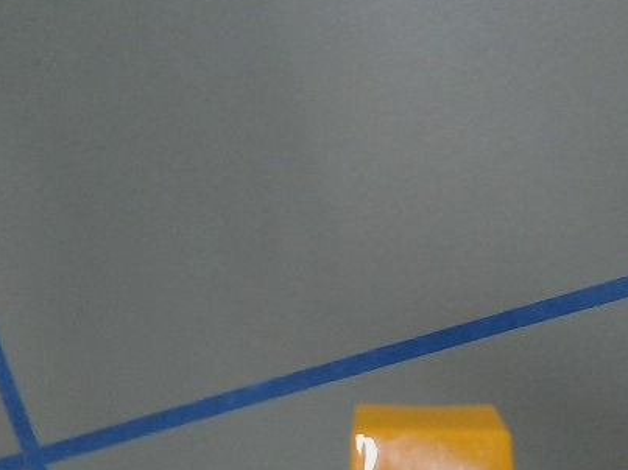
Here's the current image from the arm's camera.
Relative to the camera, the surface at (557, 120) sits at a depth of 33.1 centimeters.
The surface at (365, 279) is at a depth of 35.0 centimeters.
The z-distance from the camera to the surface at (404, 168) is 34.3 centimeters.
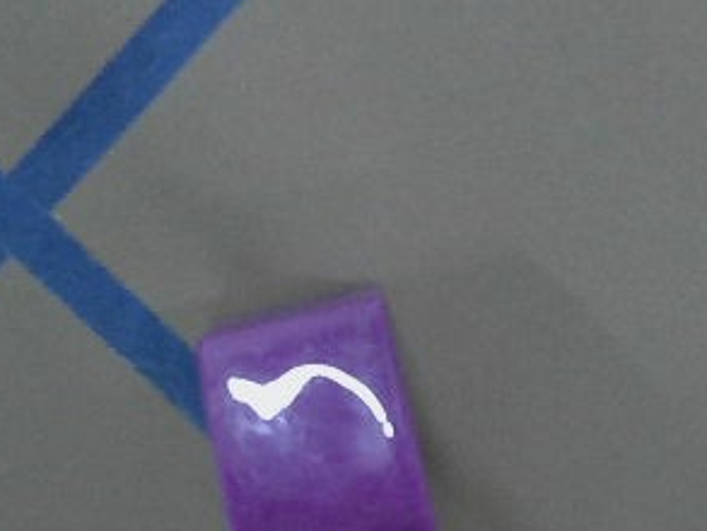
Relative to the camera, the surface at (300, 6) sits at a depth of 19.1 centimeters.
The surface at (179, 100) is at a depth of 19.2 centimeters.
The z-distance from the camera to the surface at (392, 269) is 19.4 centimeters.
